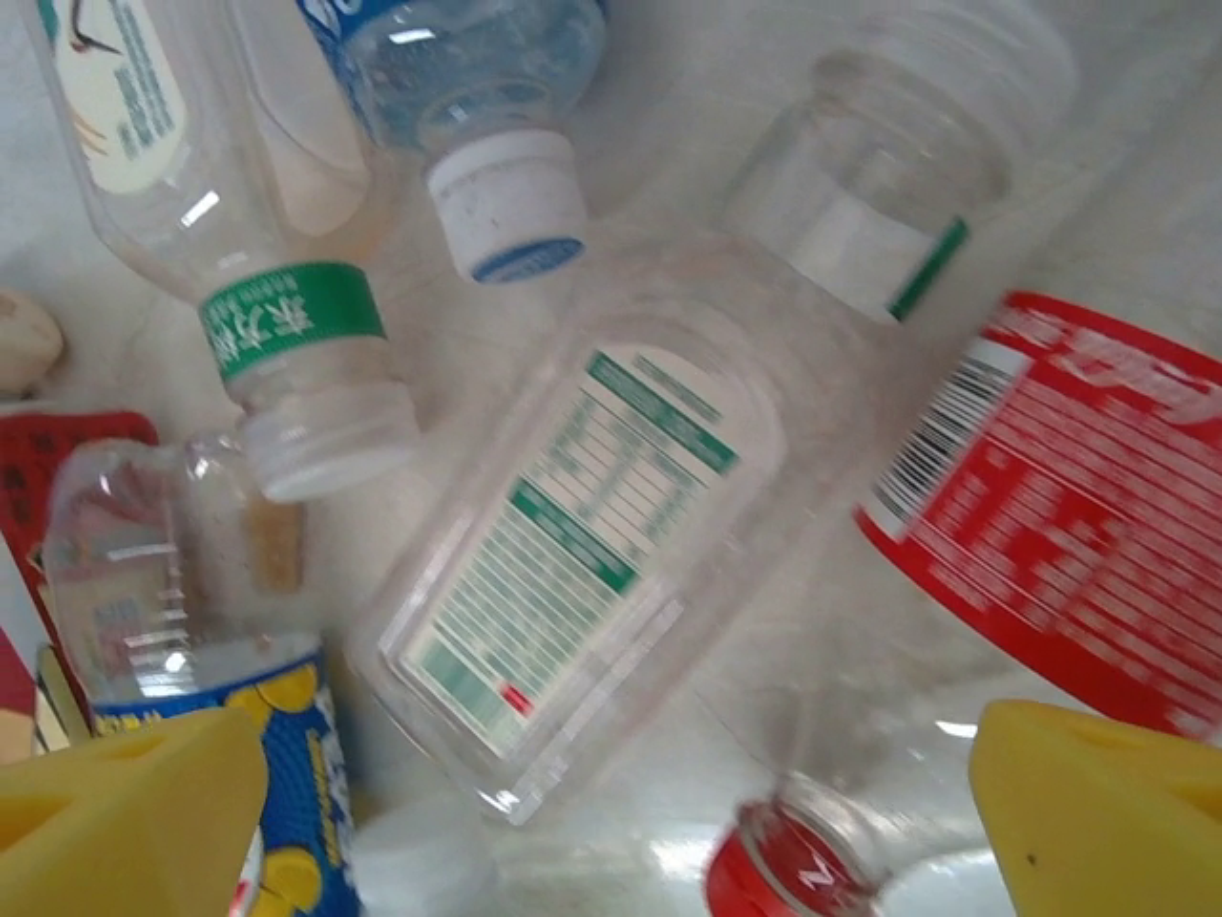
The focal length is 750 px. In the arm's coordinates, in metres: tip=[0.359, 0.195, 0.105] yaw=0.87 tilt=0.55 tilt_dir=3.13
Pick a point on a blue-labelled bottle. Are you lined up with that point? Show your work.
Blue-labelled bottle: at (468, 85)
Spot straight below the gripper: (699, 650)
Error right in the picture ≈ -0.046 m
Error up in the picture ≈ 0.106 m
Picture right, in the arm's axes = (cos(yaw), sin(yaw)) = (cos(0.87), sin(0.87)) = (0.645, 0.764)
Picture up, in the arm's axes = (-sin(yaw), cos(yaw)) = (-0.764, 0.645)
Move = error right * picture right + error up * picture up = -0.046 * (0.645, 0.764) + 0.106 * (-0.764, 0.645) = (-0.111, 0.033) m
Goal = tip + move = (0.359, 0.195) + (-0.111, 0.033) = (0.248, 0.228) m
Distance to move = sqrt((-0.111)^2 + 0.033^2) = 0.116 m
Lined up (within 0.02 m)? 0.116 >= 0.02, so no
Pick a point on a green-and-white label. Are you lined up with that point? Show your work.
Green-and-white label: at (281, 310)
Spot straight below the gripper: (699, 650)
Error right in the picture ≈ -0.095 m
Error up in the picture ≈ 0.066 m
Picture right, in the arm's axes = (cos(yaw), sin(yaw)) = (cos(0.87), sin(0.87)) = (0.645, 0.764)
Picture up, in the arm's axes = (-sin(yaw), cos(yaw)) = (-0.764, 0.645)
Move = error right * picture right + error up * picture up = -0.095 * (0.645, 0.764) + 0.066 * (-0.764, 0.645) = (-0.112, -0.030) m
Goal = tip + move = (0.359, 0.195) + (-0.112, -0.030) = (0.247, 0.165) m
Distance to move = sqrt((-0.112)^2 + (-0.030)^2) = 0.116 m
Lined up (within 0.02 m)? 0.116 >= 0.02, so no
